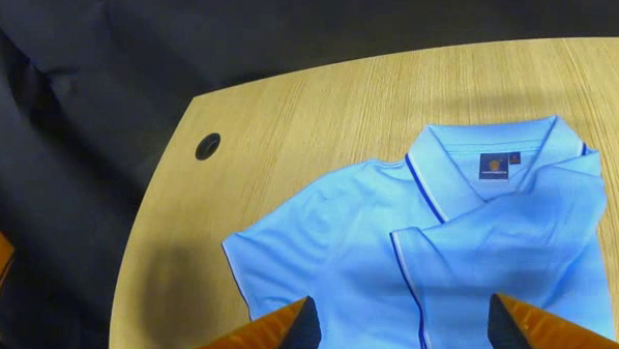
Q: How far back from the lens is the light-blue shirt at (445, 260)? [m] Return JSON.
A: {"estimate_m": 0.251}
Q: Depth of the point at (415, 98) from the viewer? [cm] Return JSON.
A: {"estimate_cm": 38.1}
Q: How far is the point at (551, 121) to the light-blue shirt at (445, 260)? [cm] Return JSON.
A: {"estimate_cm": 19.0}
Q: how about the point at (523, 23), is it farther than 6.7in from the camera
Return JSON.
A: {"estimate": true}
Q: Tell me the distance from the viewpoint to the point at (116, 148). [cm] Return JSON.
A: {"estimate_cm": 69.6}
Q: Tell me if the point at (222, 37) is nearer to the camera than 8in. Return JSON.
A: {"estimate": false}
